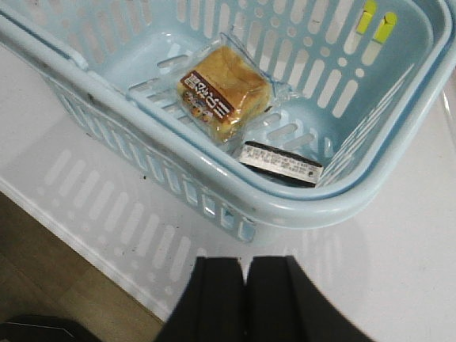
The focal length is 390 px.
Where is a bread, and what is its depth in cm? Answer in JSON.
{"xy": [223, 93], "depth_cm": 37.1}
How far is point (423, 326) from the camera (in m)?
0.36
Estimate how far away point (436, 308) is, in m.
0.37
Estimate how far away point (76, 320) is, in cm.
106.1
